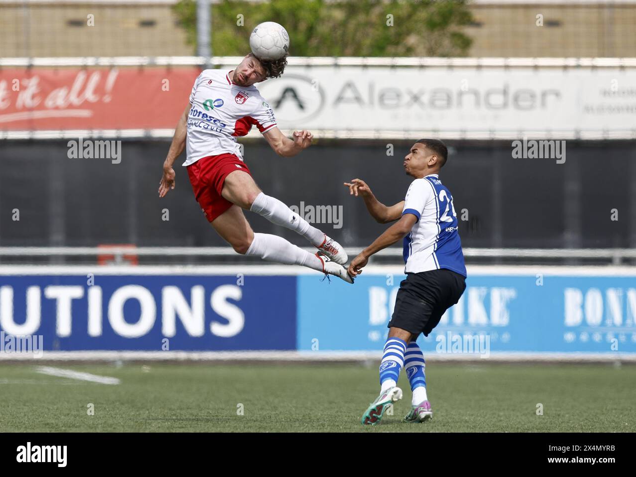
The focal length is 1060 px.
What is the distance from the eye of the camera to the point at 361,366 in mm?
13322

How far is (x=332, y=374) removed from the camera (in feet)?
40.2

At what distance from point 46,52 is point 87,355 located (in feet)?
41.2

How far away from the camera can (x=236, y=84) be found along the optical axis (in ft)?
23.9

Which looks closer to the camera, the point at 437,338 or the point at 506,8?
the point at 437,338

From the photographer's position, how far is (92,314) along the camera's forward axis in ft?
43.0

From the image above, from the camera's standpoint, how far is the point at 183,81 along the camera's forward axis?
16027mm

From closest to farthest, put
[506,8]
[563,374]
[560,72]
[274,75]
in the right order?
[274,75], [563,374], [560,72], [506,8]

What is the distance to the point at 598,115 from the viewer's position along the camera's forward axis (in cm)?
1645

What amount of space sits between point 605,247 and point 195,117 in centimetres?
1276

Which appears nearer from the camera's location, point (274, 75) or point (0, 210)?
point (274, 75)

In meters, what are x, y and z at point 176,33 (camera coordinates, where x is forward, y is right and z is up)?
(30.55, -4.08, 5.91)

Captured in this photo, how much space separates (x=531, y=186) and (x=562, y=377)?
7.07m

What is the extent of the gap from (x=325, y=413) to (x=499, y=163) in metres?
10.6

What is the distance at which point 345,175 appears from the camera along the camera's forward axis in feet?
59.3

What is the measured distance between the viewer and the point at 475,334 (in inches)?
519

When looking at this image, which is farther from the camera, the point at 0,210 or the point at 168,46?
the point at 168,46

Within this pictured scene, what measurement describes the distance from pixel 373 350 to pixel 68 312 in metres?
3.81

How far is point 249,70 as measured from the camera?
23.4 ft

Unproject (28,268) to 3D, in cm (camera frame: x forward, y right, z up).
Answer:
(1320, -360, -38)

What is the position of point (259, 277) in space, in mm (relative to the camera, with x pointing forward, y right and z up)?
(13381, -736, -488)

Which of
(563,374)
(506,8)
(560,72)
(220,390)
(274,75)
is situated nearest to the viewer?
(274,75)
